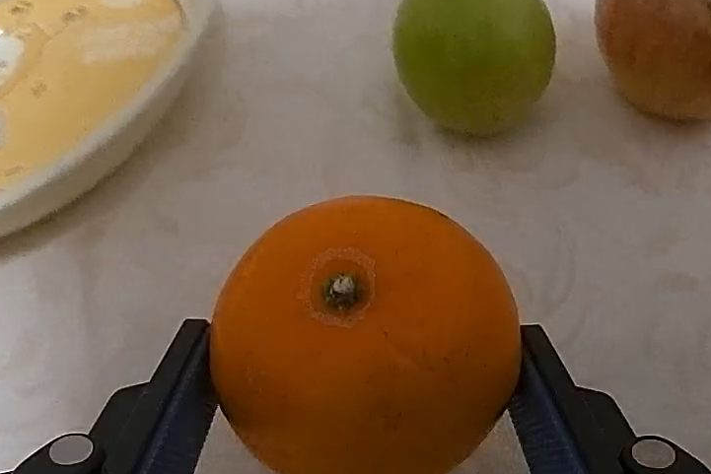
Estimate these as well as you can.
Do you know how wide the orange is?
5.2 centimetres
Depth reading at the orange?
8.6 centimetres
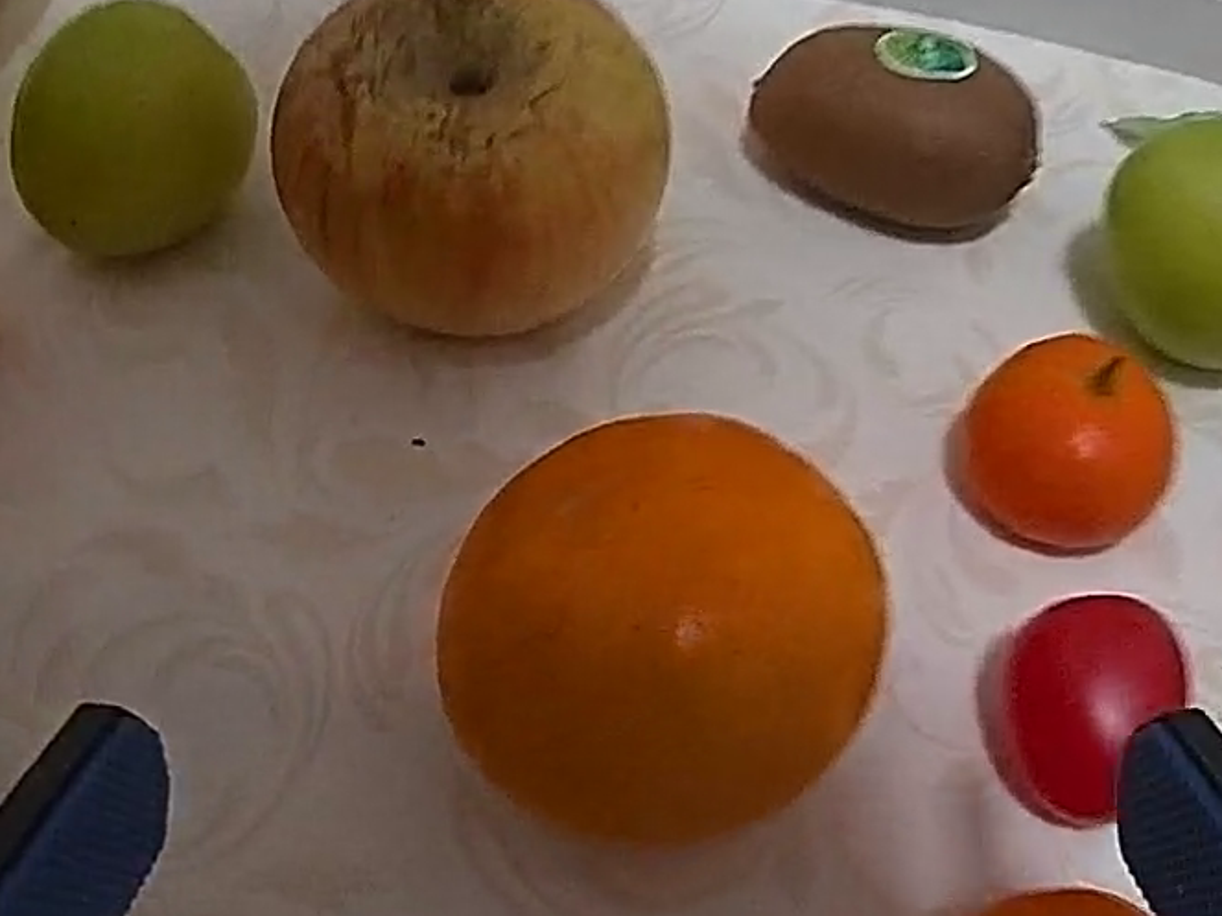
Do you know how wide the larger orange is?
5.6 centimetres
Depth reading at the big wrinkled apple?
17.7 centimetres
